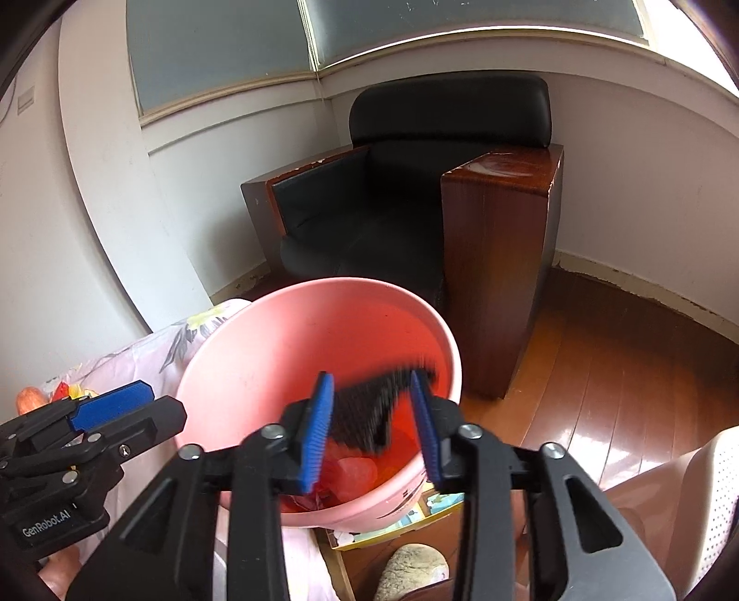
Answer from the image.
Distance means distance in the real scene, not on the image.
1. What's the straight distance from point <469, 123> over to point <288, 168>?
I get 24in.
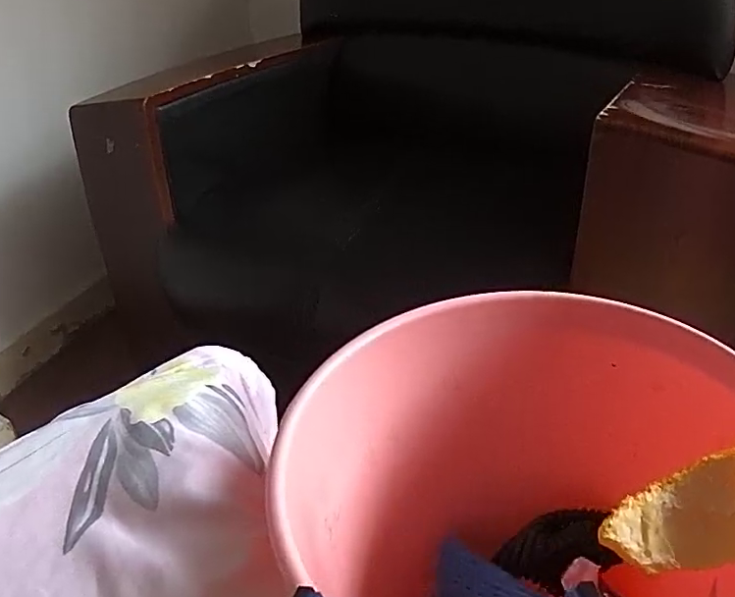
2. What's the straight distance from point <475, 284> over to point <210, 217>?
I get 16in.
